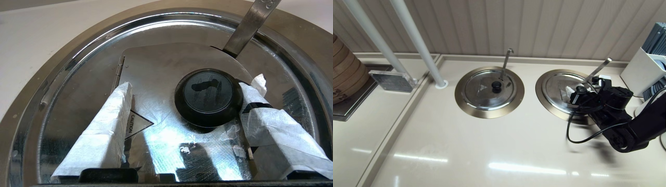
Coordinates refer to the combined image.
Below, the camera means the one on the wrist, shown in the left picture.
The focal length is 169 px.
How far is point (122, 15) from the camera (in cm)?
19.8
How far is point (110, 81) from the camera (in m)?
0.153
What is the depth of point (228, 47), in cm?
15.2
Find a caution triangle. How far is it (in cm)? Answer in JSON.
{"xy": [136, 123], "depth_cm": 12.0}
